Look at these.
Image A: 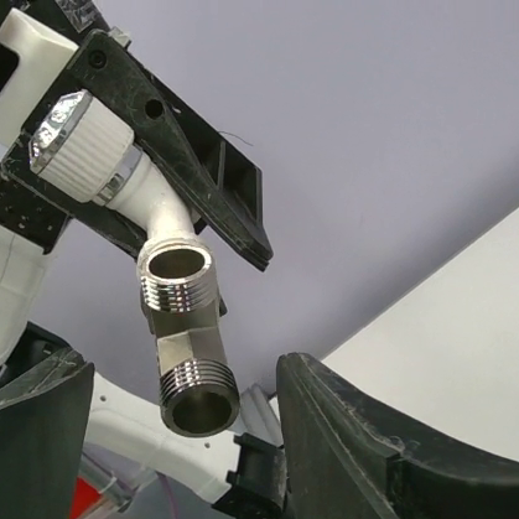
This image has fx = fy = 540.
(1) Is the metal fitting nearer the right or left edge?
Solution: left
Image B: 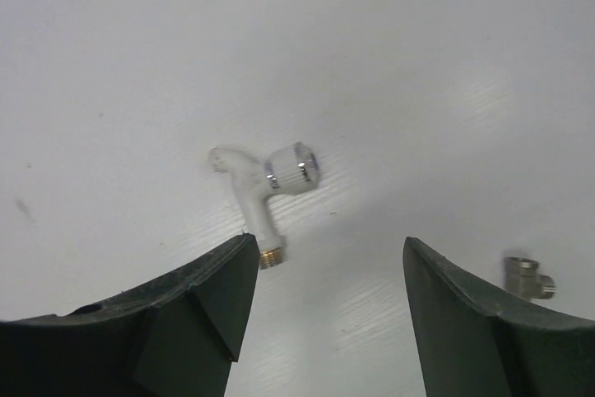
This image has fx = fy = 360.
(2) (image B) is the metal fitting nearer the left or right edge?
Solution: right
